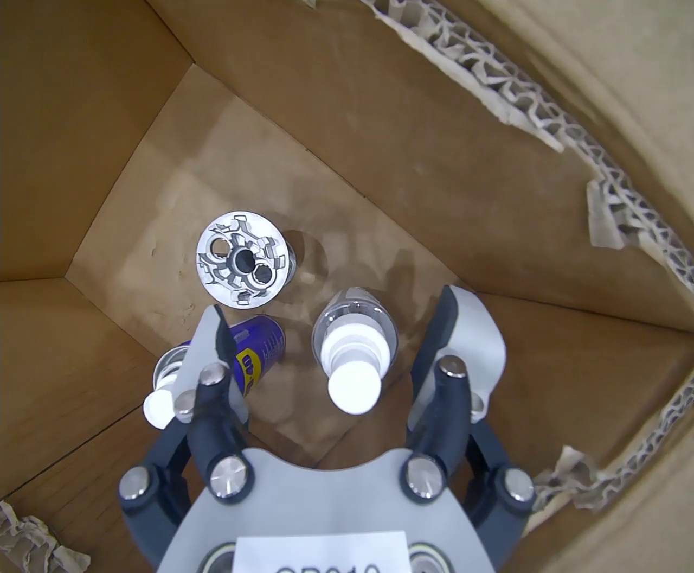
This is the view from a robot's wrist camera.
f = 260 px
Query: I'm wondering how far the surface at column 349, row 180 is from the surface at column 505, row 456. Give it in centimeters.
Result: approx. 18.6 centimetres
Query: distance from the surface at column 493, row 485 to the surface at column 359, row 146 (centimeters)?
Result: approx. 14.9 centimetres
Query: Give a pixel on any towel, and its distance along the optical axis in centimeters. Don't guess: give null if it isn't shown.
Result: null
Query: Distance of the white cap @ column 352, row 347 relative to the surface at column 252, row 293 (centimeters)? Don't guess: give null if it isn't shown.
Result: approx. 9.7 centimetres
